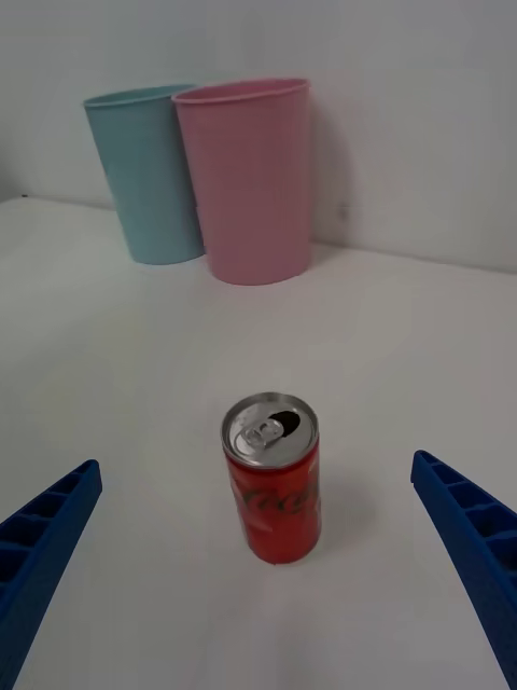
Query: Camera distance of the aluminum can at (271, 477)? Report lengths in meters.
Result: Approximately 0.210 m.
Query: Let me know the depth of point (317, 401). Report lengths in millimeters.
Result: It's about 379 mm away.
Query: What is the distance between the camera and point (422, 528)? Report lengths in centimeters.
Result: Somewhere near 27.6 cm.
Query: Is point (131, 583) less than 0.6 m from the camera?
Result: Yes.
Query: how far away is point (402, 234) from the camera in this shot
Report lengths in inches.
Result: 22.8 in.
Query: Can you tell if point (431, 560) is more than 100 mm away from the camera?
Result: Yes.
